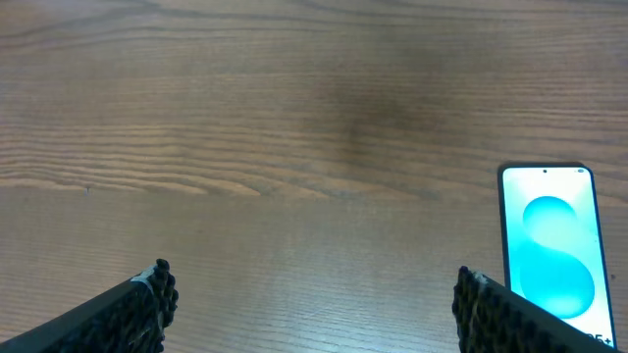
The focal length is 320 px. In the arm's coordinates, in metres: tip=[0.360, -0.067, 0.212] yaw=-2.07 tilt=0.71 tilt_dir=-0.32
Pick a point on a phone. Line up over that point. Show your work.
Phone: at (554, 269)
Going straight down, the gripper lands at: (350, 264)
Gap right in the image ≈ 0.174 m
Gap up in the image ≈ -0.002 m
Image right, in the arm's axes = (cos(yaw), sin(yaw)) = (cos(-2.07), sin(-2.07)) = (-0.479, -0.878)
Image up, in the arm's axes = (-sin(yaw), cos(yaw)) = (0.878, -0.479)
Move = gap right * image right + gap up * image up = 0.174 * (-0.479, -0.878) + (-0.002) * (0.878, -0.479) = (-0.085, -0.152) m
Goal = tip + move = (0.360, -0.067) + (-0.085, -0.152) = (0.275, -0.219) m
Distance to move = sqrt((-0.085)^2 + (-0.152)^2) = 0.174 m
Lined up already (within 0.02 m)? 0.174 >= 0.02, so no
